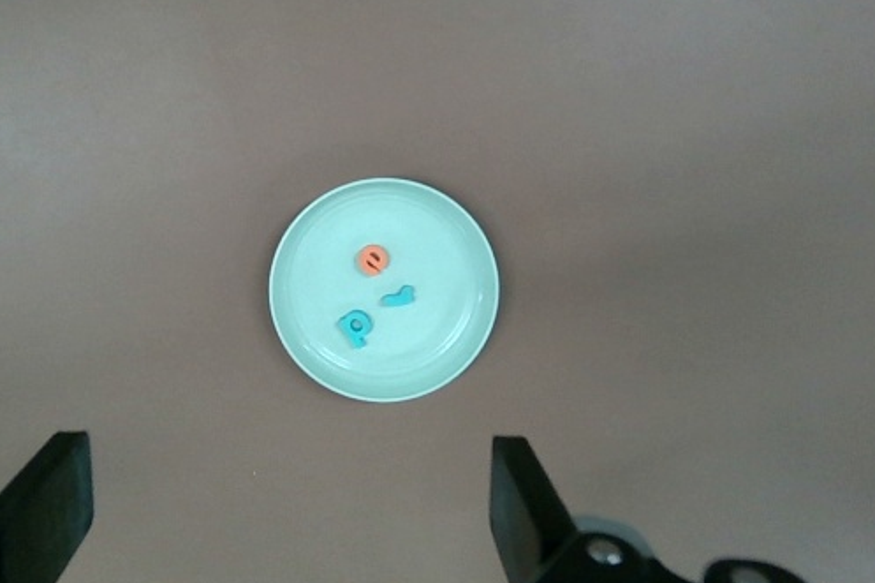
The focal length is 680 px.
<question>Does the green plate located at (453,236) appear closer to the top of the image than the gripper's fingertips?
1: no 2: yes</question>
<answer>2</answer>
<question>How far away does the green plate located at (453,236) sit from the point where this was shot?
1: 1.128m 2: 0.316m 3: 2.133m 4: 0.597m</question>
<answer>4</answer>
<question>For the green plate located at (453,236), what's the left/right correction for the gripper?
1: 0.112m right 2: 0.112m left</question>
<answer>1</answer>
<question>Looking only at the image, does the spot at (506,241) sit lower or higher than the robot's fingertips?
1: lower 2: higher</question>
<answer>2</answer>
